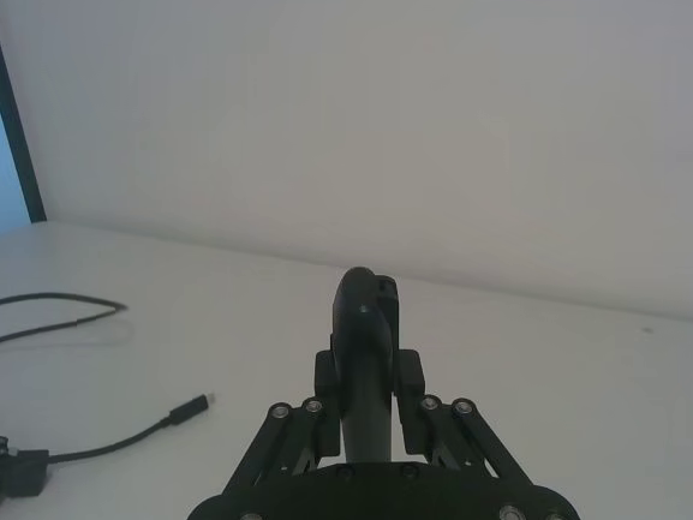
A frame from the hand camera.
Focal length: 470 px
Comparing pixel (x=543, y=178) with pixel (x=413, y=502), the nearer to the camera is pixel (x=413, y=502).
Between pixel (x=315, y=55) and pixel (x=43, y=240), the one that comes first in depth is pixel (x=315, y=55).
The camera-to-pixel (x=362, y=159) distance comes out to 614 millimetres.
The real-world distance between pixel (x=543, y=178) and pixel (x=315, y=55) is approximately 311 millimetres.
